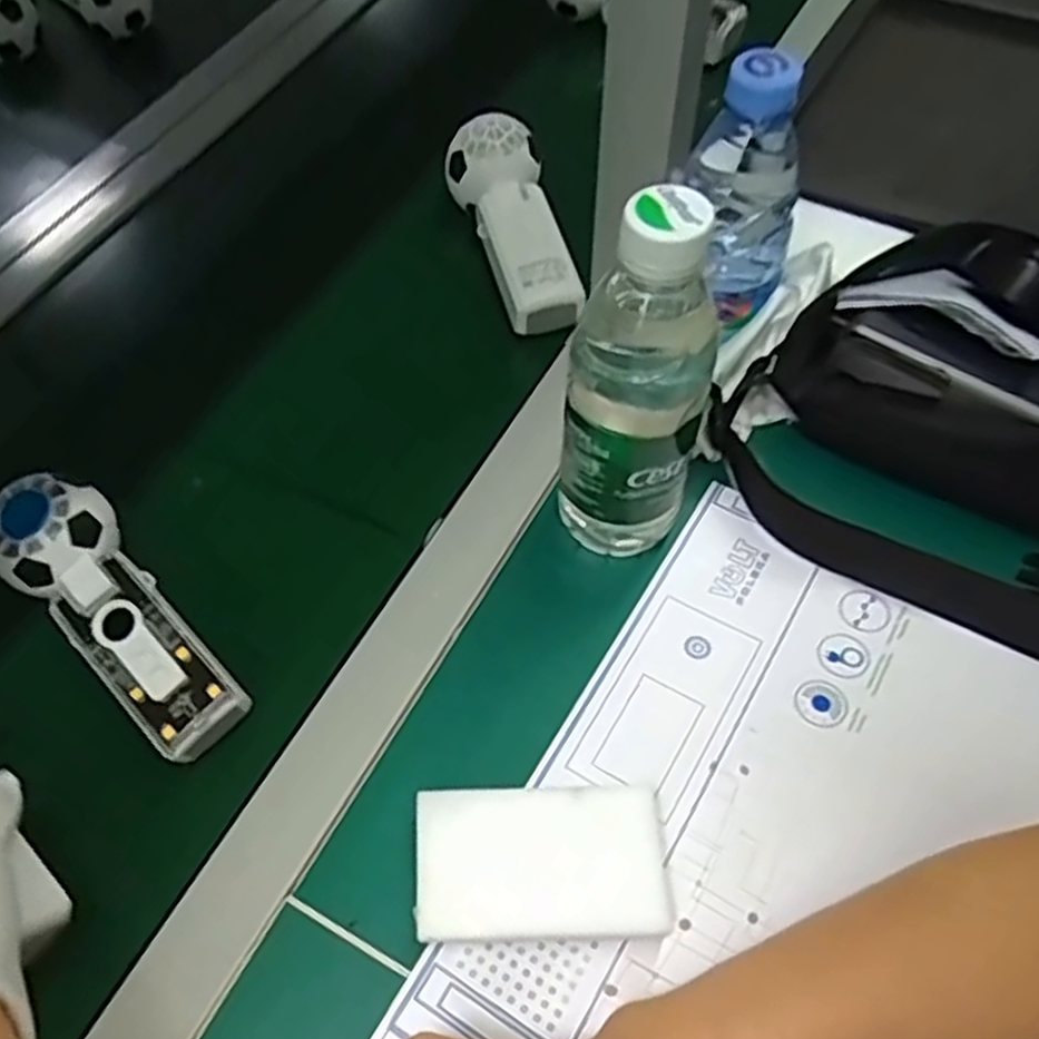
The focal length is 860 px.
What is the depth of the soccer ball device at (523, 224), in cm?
54.5
